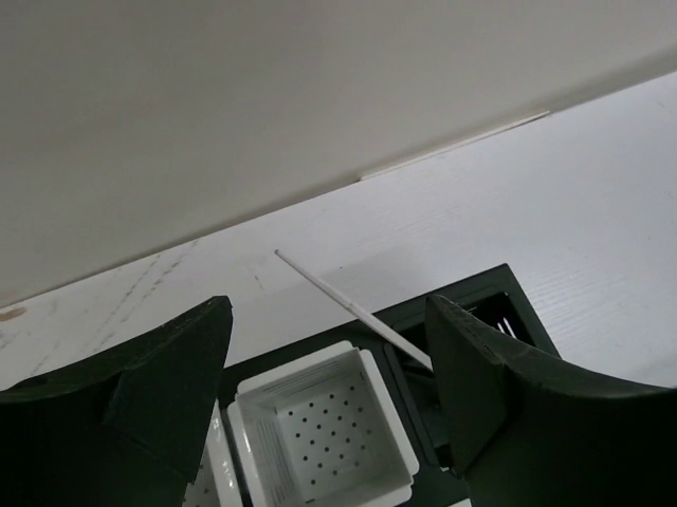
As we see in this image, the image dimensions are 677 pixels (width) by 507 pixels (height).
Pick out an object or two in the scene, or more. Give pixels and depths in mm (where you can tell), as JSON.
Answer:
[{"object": "black caddy", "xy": [497, 301], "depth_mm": 252}, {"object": "white caddy", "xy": [317, 438], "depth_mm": 318}, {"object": "thin white stick", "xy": [349, 301]}]

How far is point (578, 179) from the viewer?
0.419 meters

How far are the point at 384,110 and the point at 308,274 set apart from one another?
0.533 feet

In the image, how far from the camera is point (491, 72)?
367 millimetres

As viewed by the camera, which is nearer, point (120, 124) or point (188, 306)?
point (120, 124)

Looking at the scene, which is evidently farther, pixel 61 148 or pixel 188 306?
pixel 188 306

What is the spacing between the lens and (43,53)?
20.9 cm

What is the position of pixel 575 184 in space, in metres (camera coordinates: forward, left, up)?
(0.417, -0.238, 0.076)

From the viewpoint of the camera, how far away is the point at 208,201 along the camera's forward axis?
0.376 meters

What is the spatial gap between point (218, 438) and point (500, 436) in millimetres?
183

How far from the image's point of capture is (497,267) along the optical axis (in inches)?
9.93

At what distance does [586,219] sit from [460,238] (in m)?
0.126

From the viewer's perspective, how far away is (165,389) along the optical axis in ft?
0.316

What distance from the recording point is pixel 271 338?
1.222 ft

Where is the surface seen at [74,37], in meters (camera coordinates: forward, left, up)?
(0.207, 0.135, 0.113)

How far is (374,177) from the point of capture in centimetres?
43.0

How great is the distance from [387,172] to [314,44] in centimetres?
18.3

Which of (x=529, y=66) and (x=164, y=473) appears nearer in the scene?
(x=164, y=473)
